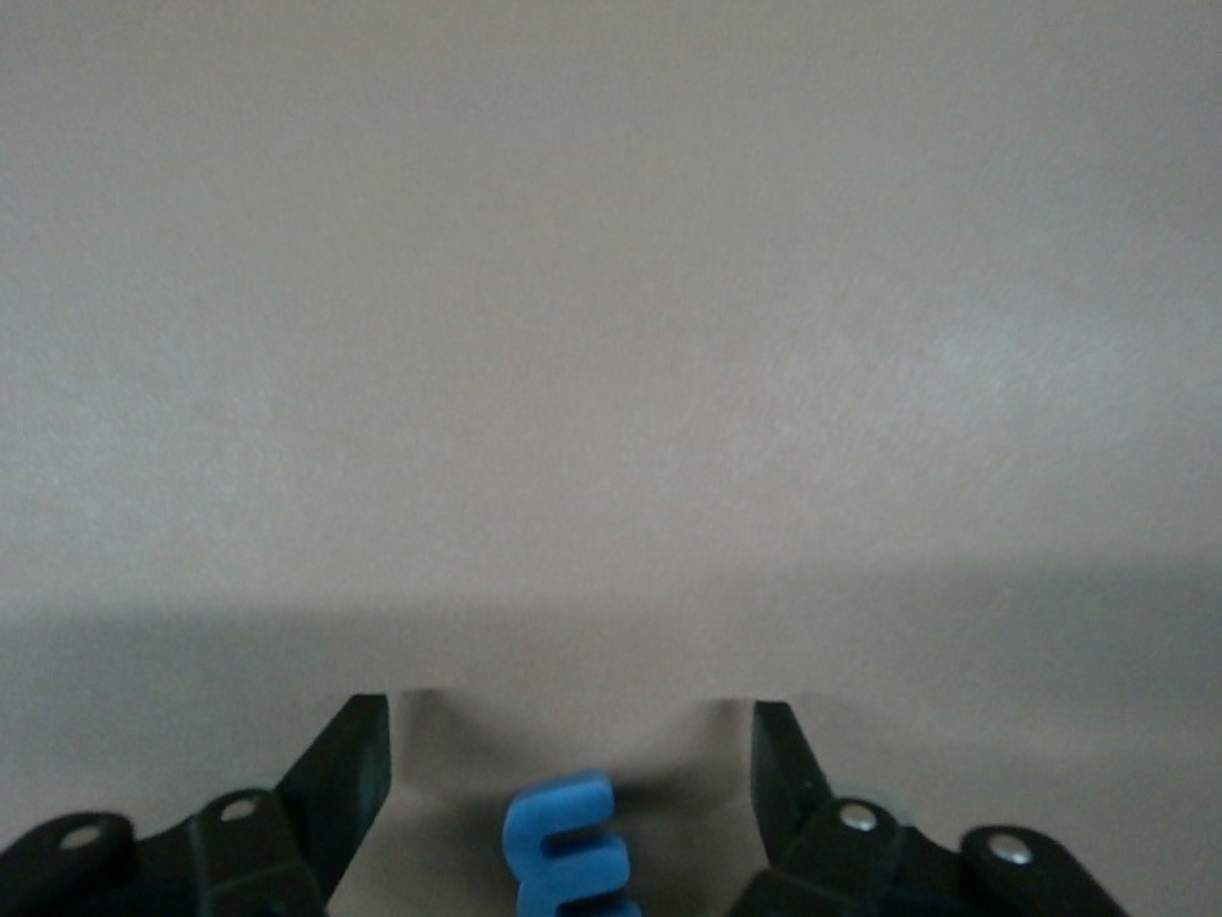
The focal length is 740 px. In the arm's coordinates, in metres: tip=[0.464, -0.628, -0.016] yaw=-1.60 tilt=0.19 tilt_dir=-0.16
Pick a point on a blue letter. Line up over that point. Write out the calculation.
Blue letter: pixel (568, 847)
Where the gripper would land: (570, 746)
Gap right in the image ≈ 0.000 m
Gap up in the image ≈ -0.015 m
Image right, in the arm's axes = (cos(yaw), sin(yaw)) = (cos(-1.60), sin(-1.60)) = (-0.029, -1.000)
Image up, in the arm's axes = (-sin(yaw), cos(yaw)) = (1.000, -0.029)
Move = gap right × image right + gap up × image up = 0.000 × (-0.029, -1.000) + (-0.015) × (1.000, -0.029) = (-0.015, 0.000) m
Goal = tip + move = (0.464, -0.628) + (-0.015, 0.000) = (0.449, -0.628) m
Length of the move = √((-0.015)² + 0.000²) = 0.015 m
Lined up to begin with (within 0.02 m)? 0.015 < 0.02, so yes
